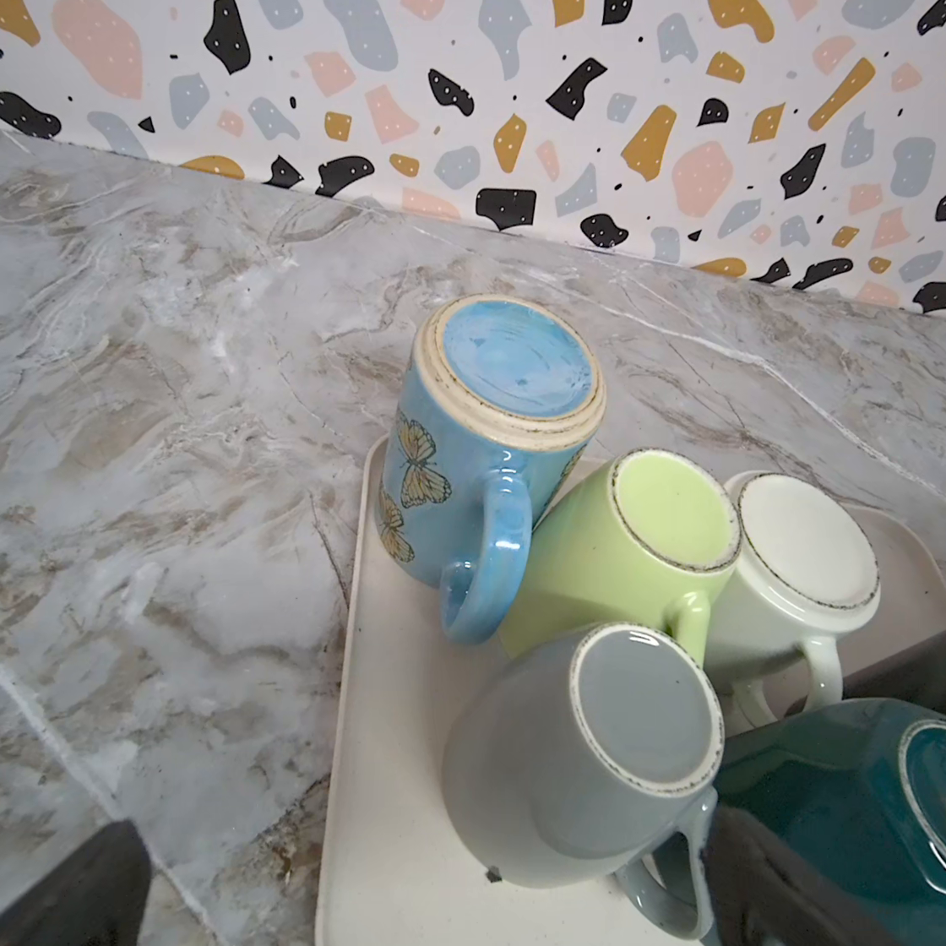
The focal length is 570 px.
the white mug located at (x=801, y=589) offset from fingertips along pointing direction	14.4 cm
Vertical direction from the tool axis to the tray located at (x=430, y=937) in wrist view	down
forward reach from the fingertips to the teal mug located at (x=874, y=783)	5.7 cm
remaining stroke from the gripper tips to the tray located at (x=430, y=937)	6.5 cm
the teal mug located at (x=874, y=783) left-right relation to gripper	right
fingertip distance (the green mug located at (x=638, y=543))	14.2 cm
